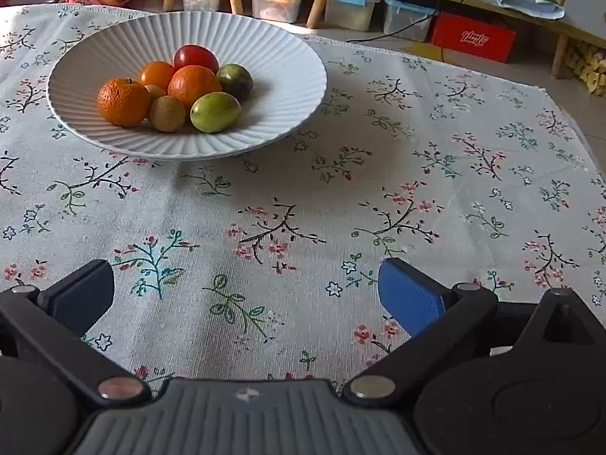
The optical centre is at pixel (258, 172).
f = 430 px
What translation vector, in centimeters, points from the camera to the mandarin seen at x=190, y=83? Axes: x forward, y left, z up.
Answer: (29.2, 3.9, 5.6)
